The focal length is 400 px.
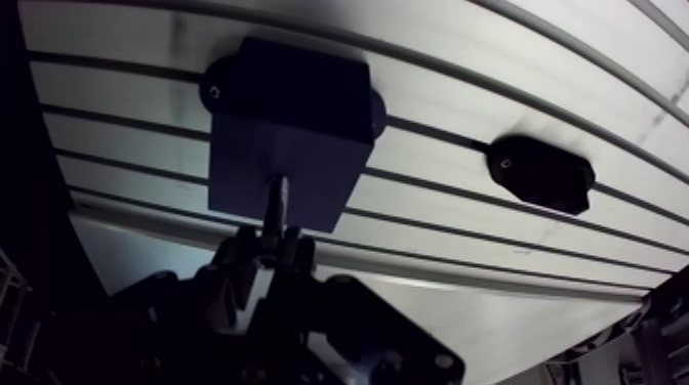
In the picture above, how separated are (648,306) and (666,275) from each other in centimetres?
9.2

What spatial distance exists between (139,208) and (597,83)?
390 mm

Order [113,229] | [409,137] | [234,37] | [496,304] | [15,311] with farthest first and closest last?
[15,311] > [496,304] > [113,229] > [409,137] > [234,37]

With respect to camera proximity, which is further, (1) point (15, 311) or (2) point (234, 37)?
(1) point (15, 311)

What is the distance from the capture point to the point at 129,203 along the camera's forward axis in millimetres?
331

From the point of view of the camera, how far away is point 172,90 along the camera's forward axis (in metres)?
0.233

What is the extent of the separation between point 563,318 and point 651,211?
0.244 meters

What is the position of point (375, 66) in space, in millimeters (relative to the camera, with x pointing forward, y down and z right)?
(221, -81, 21)

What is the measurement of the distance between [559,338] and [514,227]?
0.371 meters

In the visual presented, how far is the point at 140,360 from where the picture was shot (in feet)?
0.264

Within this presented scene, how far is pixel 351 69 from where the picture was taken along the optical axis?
210 millimetres

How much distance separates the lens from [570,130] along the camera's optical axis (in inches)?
9.73

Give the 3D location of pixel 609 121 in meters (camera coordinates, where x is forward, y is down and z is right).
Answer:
(0.236, -0.061, 0.199)

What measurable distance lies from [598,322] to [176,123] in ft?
2.138

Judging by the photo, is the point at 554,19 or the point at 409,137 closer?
the point at 554,19

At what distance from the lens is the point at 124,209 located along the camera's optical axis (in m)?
0.337

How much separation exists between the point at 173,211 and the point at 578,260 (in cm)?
43.8

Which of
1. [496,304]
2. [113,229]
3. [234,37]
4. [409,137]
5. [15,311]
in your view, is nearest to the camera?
[234,37]

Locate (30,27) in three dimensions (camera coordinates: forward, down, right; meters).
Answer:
(0.182, -0.118, -0.207)

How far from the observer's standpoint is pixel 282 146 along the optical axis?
17.8cm

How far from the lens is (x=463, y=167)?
0.929 ft

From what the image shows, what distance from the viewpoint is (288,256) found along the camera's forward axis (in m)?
0.148

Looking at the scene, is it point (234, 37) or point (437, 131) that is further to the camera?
point (437, 131)
